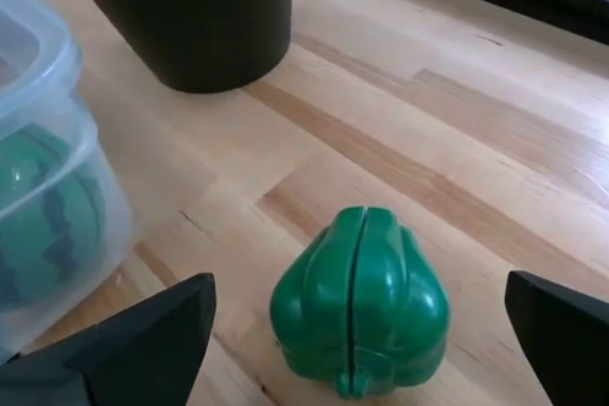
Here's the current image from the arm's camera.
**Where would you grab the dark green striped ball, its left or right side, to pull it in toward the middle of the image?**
Right

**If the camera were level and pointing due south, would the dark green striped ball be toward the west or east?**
East

